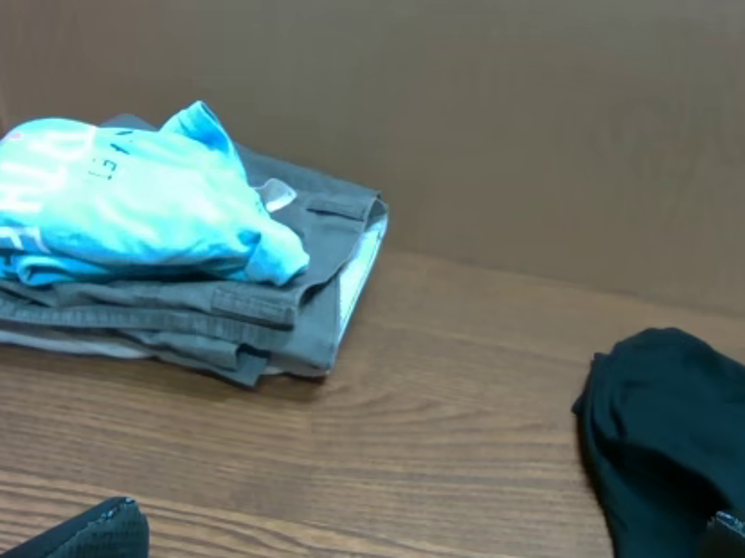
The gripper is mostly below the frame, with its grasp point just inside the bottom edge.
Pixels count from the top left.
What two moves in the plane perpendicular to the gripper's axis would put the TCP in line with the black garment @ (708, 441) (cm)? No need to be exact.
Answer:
18 centimeters to the right, 16 centimeters down
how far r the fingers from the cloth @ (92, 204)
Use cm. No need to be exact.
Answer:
32 centimeters
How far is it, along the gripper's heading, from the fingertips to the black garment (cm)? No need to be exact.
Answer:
23 centimeters
